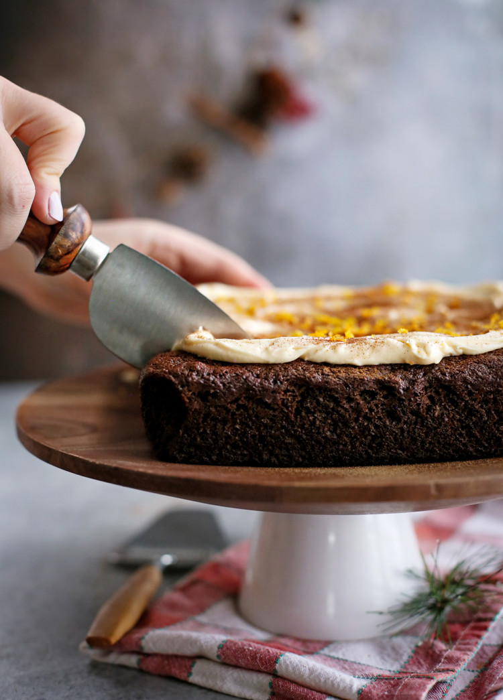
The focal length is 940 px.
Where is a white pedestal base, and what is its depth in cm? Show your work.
Location: (328, 574)
Edges: (241, 592), (419, 553)
Apparent span = sqrt((419 - 241)^2 + (592 - 553)^2) = 182 px
True span: about 9.4 cm
Depth = focal length * true span / apparent span = 940 * 9.4 / 182 = 48.5 cm
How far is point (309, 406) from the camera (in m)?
0.430
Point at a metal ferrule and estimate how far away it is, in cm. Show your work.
Location: (89, 258)
Edges: (78, 275), (100, 242)
Apparent span = sqrt((100 - 78)^2 + (275 - 242)^2) = 40 px
True span: about 1.9 cm
Depth = focal length * true span / apparent span = 940 * 1.9 / 40 = 44.6 cm
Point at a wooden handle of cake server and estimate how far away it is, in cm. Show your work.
Location: (124, 607)
Edges: (92, 646), (158, 567)
Apparent span = sqrt((158 - 92)^2 + (646 - 567)^2) = 103 px
True span: about 5.3 cm
Depth = focal length * true span / apparent span = 940 * 5.3 / 103 = 48.4 cm
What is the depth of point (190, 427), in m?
0.425
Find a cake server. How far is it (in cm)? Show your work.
Location: (125, 291)
Edges: (26, 223), (247, 337)
Apparent span = sqrt((247 - 26)^2 + (337 - 223)^2) = 249 px
True span: about 12.1 cm
Depth = focal length * true span / apparent span = 940 * 12.1 / 249 = 45.7 cm
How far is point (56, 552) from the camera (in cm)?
59.2
